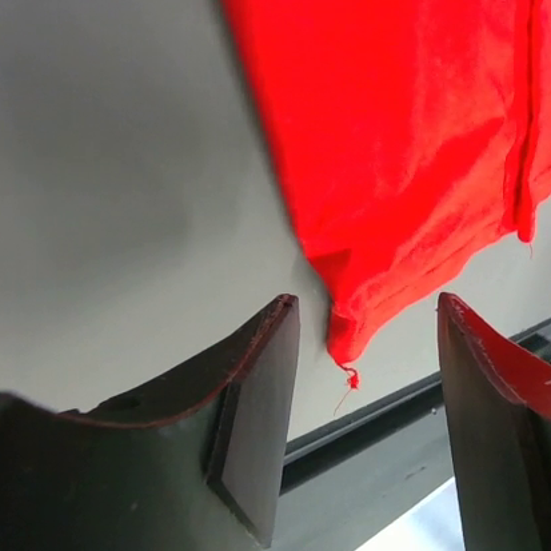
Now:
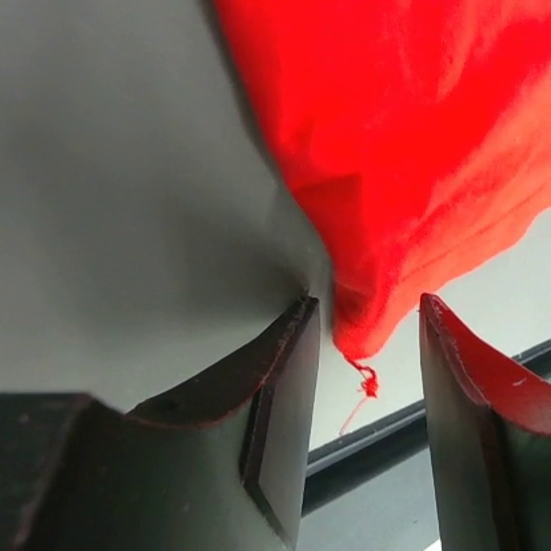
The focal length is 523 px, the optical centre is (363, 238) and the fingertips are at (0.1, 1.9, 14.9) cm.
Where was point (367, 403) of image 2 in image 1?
[351, 394]
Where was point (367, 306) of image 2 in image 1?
[352, 326]
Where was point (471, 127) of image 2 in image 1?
[420, 209]
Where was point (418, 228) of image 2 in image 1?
[386, 275]
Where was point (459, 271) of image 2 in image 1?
[414, 299]
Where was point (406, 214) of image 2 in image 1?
[379, 268]
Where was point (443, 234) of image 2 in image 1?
[402, 275]
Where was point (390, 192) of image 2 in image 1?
[368, 255]
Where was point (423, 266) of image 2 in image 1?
[389, 297]
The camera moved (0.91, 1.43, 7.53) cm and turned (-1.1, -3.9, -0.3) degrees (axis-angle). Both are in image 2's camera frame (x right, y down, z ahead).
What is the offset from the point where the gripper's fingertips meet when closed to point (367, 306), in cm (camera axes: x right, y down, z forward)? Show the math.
Same point in image 1: (352, 326)
Lens distortion: small
Corrected for the turn = (352, 326) rotated by (1.1, 3.9, 0.3) degrees = (387, 316)
Disparity in x = 387 - 367 = 20 px
Pixels from centre = 387 - 363 = 24 px
Depth = (focal length * move right - pixels from centre * move ahead) / disparity = (523 * 0.91 - 24 * 7.53) / 20 = (475.93 - 180.72) / 20 = 295.21 / 20 = 14.8 cm
Right of the camera = (x - centre x) * depth / focal length = (367 - 363) * 14.8 / 523 = 0.1 cm
Down from the camera = (y - centre y) * depth / focal length = (306 - 238) * 14.8 / 523 = 1.9 cm
From the fingertips = (right, down, depth) - fingertips = (0.1, 1.9, 14.8) - (0.1, 1.9, 14.9) = (0.0, 0.0, -0.1) cm
Between the fingers? yes
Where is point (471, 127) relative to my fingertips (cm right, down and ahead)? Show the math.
Same point in image 1: (420, 209)
Lens distortion: small
Corrected for the turn = (420, 209) rotated by (1.1, 3.9, 0.3) degrees = (457, 199)
Disparity in y = 199 - 127 = 72 px
Pixels from centre = 199 - 238 = -39 px
Depth = (focal length * move down - pixels from centre * move ahead) / disparity = (523 * 1.43 - (-39) * 7.53) / 72 = (747.89 - (-293.67)) / 72 = 1041.56 / 72 = 14.5 cm
Right of the camera = (x - centre x) * depth / focal length = (471 - 363) * 14.5 / 523 = 3.0 cm
Down from the camera = (y - centre y) * depth / focal length = (127 - 238) * 14.5 / 523 = -3.1 cm
From the fingertips = (right, down, depth) - fingertips = (3.0, -3.1, 14.5) - (0.1, 1.9, 14.9) = (2.9, -5.0, -0.4) cm
Between the fingers? no
